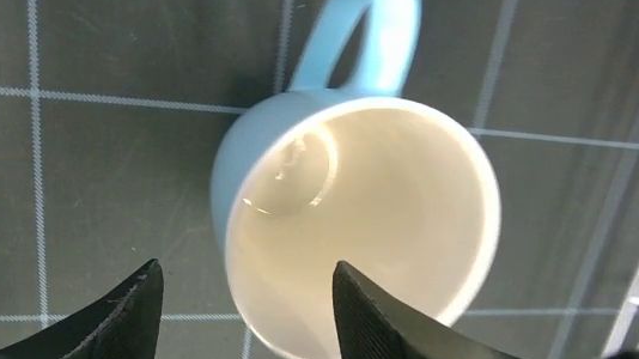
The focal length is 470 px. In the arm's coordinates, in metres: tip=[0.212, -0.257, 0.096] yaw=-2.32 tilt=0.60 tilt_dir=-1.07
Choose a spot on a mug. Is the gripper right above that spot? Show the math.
Mug: pixel (353, 172)
Going straight down, the gripper lands at: (246, 278)
Gap right in the picture ≈ 0.062 m
Gap up in the picture ≈ 0.019 m
Picture right, in the arm's axes = (cos(yaw), sin(yaw)) = (cos(-2.32), sin(-2.32)) = (-0.681, -0.732)
Picture up, in the arm's axes = (-sin(yaw), cos(yaw)) = (0.732, -0.681)
Move = gap right × picture right + gap up × picture up = 0.062 × (-0.681, -0.732) + 0.019 × (0.732, -0.681) = (-0.028, -0.058) m
Target = tip + move = (0.212, -0.257) + (-0.028, -0.058) = (0.184, -0.315) m
Length of the move = √((-0.028)² + (-0.058)²) = 0.064 m
Lined up (within 0.02 m)? 0.064 ≥ 0.02, so no
